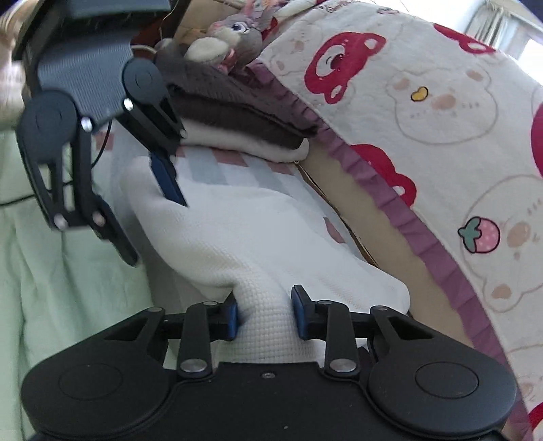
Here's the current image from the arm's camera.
Q: farther from camera: the plush rabbit @ <234, 30> than the point at <350, 87>? Reply YES or NO.
A: YES
Q: what's the real distance the point at <395, 54> to the plush rabbit @ <234, 30>
Measure in centimetres.
A: 52.8 cm
Q: What distance is the point at <377, 219> from the camera at, in centimetres?
A: 45.6 cm
